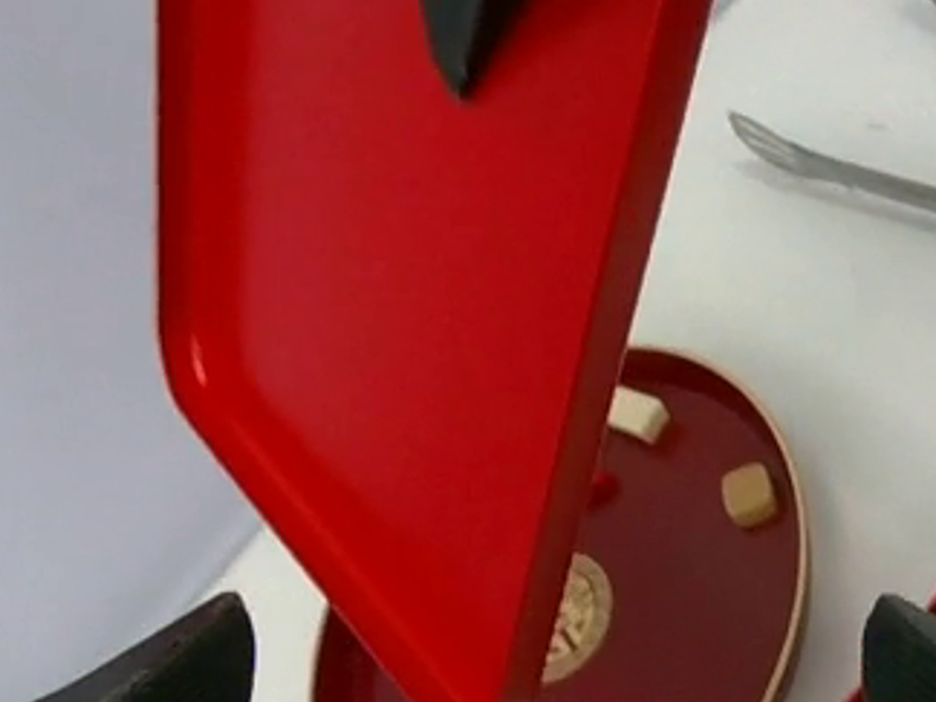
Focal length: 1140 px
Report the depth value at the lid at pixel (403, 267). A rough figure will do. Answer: 24 centimetres
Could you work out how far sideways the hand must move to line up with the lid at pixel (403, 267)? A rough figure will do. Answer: 3 centimetres to the left
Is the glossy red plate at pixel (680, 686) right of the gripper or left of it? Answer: Right
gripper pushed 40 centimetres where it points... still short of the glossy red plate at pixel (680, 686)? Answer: No
